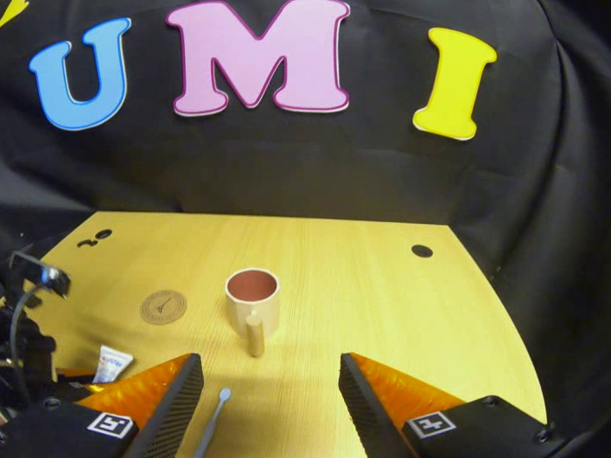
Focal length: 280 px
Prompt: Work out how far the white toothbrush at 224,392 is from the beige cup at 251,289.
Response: 18.5 cm

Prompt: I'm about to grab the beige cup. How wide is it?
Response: 7.0 cm

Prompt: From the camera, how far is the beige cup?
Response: 42.6 cm

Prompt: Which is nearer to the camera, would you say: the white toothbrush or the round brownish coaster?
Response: the white toothbrush

